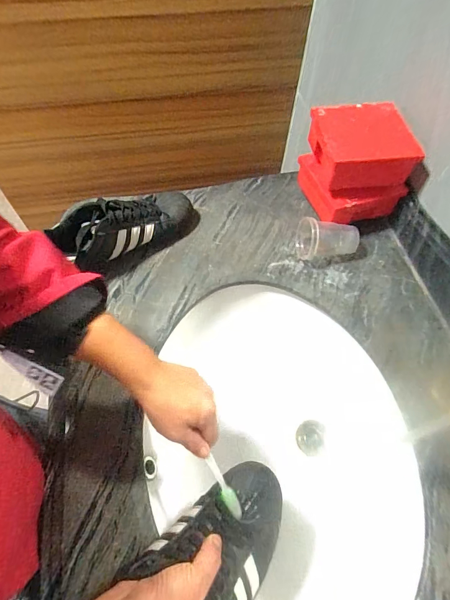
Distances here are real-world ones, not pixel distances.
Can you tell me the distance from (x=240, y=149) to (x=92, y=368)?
0.894m

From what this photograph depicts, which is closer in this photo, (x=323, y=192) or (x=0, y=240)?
(x=0, y=240)

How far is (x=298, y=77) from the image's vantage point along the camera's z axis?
95.8 cm

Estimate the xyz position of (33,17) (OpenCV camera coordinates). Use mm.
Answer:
(-405, -599, 743)

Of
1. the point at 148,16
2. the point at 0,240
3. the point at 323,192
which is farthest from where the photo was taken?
the point at 148,16

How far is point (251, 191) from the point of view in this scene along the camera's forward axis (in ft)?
2.245

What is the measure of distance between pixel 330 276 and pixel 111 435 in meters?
0.409

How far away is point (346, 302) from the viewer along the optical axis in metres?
0.561

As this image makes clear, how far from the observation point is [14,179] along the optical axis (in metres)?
1.022

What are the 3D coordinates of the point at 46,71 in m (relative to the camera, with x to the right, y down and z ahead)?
(-0.423, -0.540, 0.829)

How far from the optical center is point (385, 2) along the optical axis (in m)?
0.663

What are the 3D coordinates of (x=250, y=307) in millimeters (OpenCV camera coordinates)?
(46, 13, 628)

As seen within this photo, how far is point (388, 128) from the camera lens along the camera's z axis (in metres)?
0.537

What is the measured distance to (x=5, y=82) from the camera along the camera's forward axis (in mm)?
831

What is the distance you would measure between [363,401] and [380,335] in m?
0.128

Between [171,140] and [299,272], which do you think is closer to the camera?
[299,272]

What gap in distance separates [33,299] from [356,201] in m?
0.488

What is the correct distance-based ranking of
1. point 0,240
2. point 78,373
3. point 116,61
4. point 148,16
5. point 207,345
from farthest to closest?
point 116,61, point 148,16, point 207,345, point 78,373, point 0,240

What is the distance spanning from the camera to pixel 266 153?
113.5 cm

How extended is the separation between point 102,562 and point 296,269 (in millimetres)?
472

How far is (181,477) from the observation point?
49.9cm

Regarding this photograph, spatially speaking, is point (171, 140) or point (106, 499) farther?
point (171, 140)

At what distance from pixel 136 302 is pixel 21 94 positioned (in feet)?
2.274
